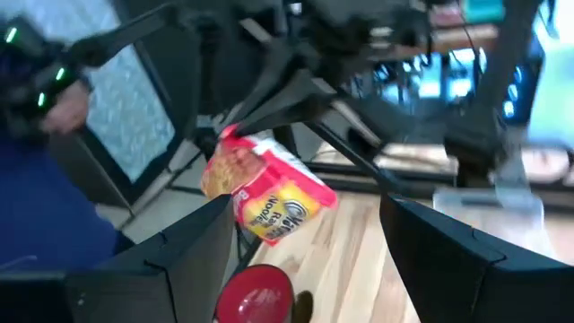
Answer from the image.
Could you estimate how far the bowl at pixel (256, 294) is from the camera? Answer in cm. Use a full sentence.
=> The camera sees the bowl at pixel (256, 294) at a depth of 44.9 centimetres.
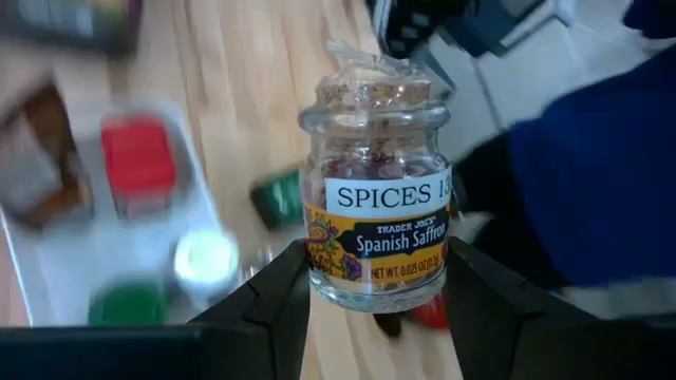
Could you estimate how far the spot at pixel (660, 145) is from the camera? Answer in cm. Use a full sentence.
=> The camera sees the spot at pixel (660, 145) at a depth of 51.2 centimetres.
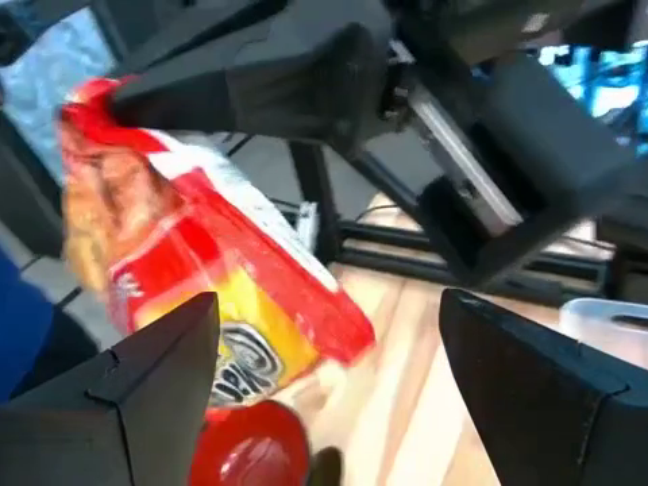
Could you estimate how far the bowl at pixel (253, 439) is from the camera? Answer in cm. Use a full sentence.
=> The camera sees the bowl at pixel (253, 439) at a depth of 41.4 centimetres.
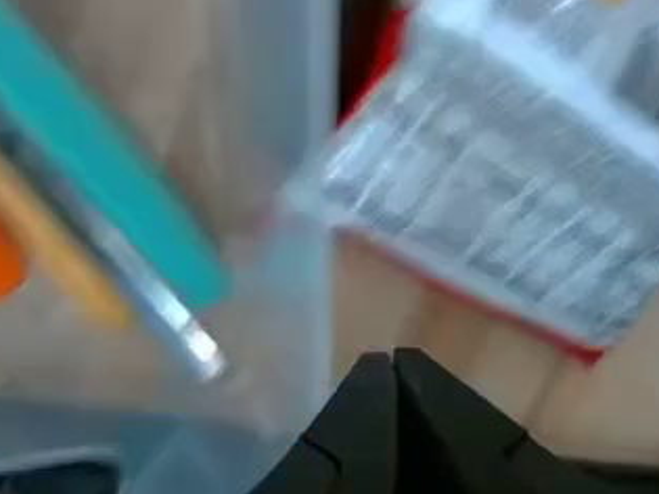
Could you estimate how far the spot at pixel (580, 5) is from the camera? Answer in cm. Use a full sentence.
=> The camera sees the spot at pixel (580, 5) at a depth of 14.8 centimetres.
